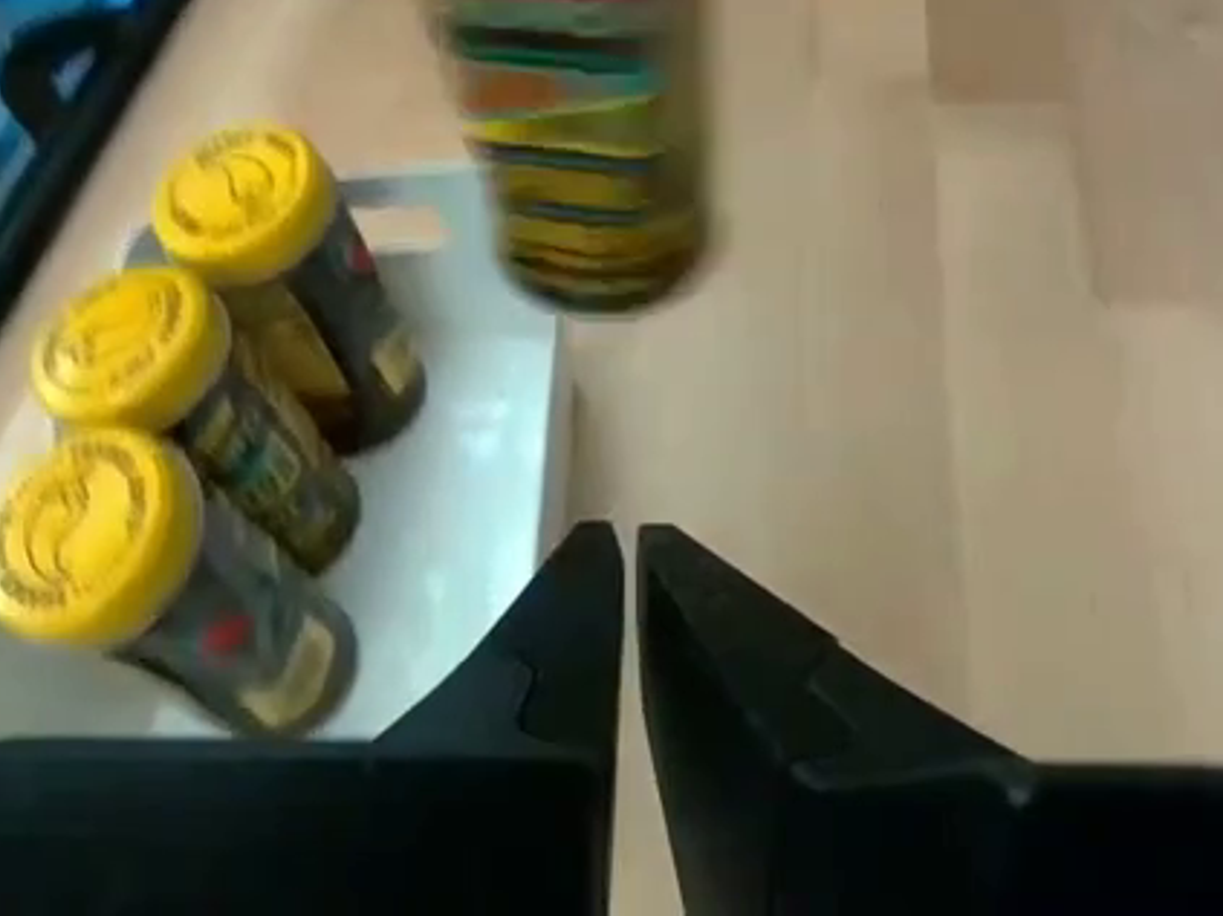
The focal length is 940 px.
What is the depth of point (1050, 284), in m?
0.312
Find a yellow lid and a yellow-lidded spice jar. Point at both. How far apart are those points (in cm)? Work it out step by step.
Yellow lid: at (93, 527), depth: about 19.7 cm
Yellow-lidded spice jar: at (146, 368), depth: about 22.1 cm
Difference across the image: about 3.5 cm
Depth difference = 22.1 - 19.7 = 2.4 cm
Straight-line distance = sqrt(difference across the image^2 + depth difference^2) = sqrt(3.5^2 + 2.4^2) = 4.2 cm
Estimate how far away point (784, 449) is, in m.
0.299
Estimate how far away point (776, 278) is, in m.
0.336
